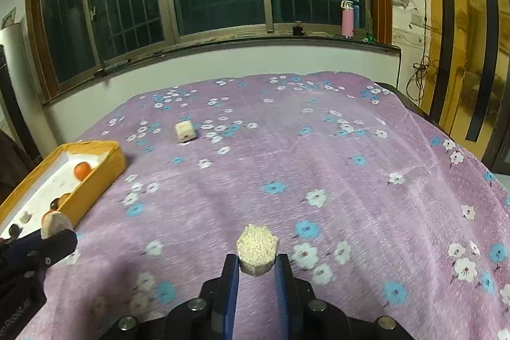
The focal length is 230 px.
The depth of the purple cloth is 198 millimetres.
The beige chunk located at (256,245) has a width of 22 millimetres.
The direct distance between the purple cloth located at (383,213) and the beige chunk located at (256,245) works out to 146 millimetres.
